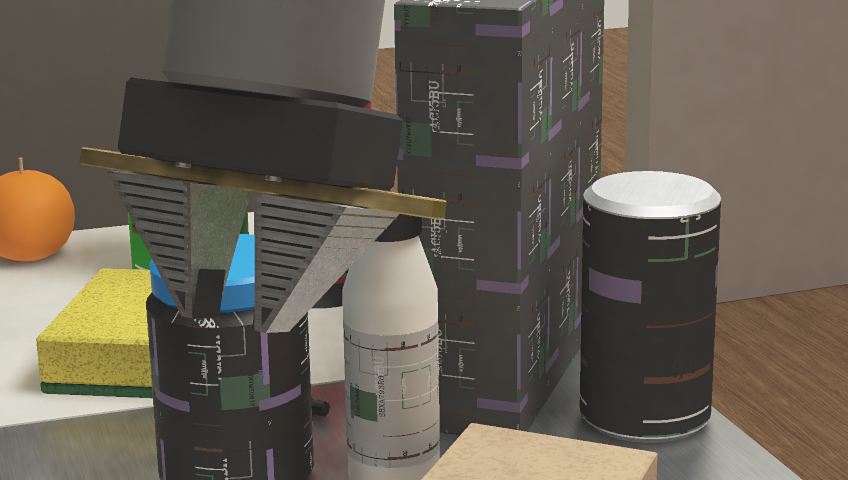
To fit around the can located at 648,305, the fingers should spread 6.5 cm.
The longest visible dimension of the can located at 648,305 is 13.3 cm.
A string stretched from the jar located at 228,387 to the box located at 503,188 would measure 15.9 cm.
